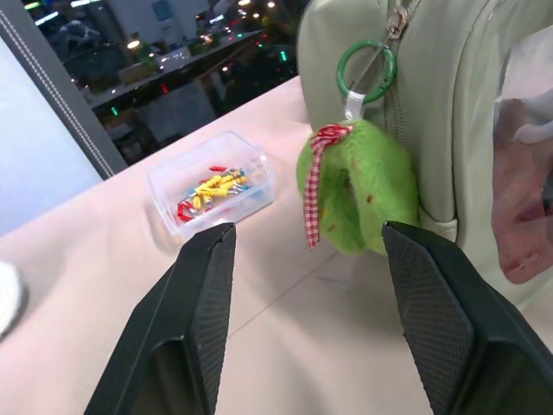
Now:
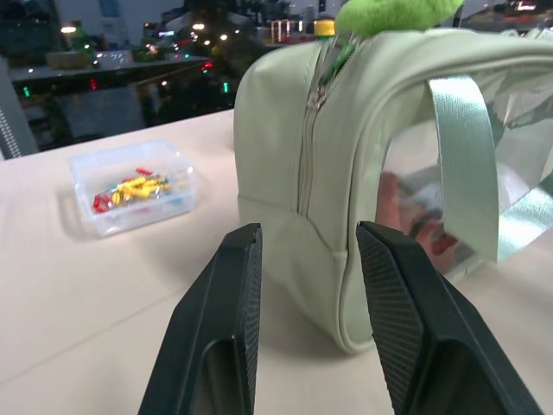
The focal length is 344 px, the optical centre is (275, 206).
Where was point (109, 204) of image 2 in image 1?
[191, 210]
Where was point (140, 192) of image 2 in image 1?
[218, 191]
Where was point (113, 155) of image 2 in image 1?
[186, 157]
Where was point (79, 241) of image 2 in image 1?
[171, 254]
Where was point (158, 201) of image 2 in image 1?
[238, 198]
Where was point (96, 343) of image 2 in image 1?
hidden
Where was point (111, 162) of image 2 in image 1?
[186, 165]
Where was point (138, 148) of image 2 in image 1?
[208, 145]
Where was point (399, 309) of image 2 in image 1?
on the gripper
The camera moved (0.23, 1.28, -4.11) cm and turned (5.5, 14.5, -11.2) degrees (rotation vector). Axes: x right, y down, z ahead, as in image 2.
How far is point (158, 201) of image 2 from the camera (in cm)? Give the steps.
Match in image 1: (238, 198)
Lens distortion: small
Without the rotation = (238, 198) rotated by (-5.5, -14.5, 11.2) degrees = (145, 215)
Parallax in y = 215 − 201 = 14 px
Pixels from centre = 215 − 206 = 9 px
Depth = (focal length × move down − pixels from centre × move ahead) ÷ parallax = (344 × 1.28 − 9 × (-4.11)) ÷ 14 = (440.32 − (-36.99)) ÷ 14 = 477.31 ÷ 14 = 34.1 cm
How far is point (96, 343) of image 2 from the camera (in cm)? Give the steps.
Match in image 1: hidden, so can't triangulate
Estimated depth ≈ 21.6 cm
